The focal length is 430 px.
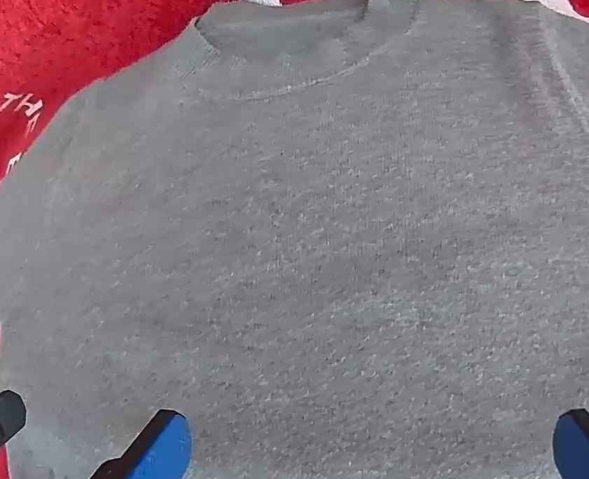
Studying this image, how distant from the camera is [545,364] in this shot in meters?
0.144

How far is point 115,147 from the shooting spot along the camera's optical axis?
26.5 centimetres

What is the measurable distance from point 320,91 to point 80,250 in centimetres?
17.0

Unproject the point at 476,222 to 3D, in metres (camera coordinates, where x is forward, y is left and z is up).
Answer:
(0.173, -0.077, 0.008)

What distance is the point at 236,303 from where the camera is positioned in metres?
0.197

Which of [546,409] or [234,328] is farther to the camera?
[234,328]

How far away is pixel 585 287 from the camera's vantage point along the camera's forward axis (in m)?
0.147

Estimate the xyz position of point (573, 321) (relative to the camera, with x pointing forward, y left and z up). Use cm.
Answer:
(14.5, -11.1, -3.2)

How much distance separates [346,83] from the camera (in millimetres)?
221

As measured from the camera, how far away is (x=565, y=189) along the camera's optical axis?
164 mm

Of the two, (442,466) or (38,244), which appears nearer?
(442,466)

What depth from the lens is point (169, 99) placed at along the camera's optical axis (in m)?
0.261

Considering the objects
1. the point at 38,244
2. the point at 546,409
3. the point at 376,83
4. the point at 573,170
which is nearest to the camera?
the point at 546,409

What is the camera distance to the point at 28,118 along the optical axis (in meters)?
0.359

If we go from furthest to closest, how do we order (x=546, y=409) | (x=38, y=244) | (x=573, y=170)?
(x=38, y=244) > (x=573, y=170) > (x=546, y=409)

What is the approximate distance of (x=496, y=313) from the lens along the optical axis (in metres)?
0.157

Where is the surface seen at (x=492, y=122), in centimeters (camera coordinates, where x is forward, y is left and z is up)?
(18.6, -9.2, 5.9)

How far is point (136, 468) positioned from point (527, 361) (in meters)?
0.144

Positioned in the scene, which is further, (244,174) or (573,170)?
(244,174)

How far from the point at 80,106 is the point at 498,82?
0.947 ft

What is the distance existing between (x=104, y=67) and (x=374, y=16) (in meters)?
0.229

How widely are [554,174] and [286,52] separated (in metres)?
0.165
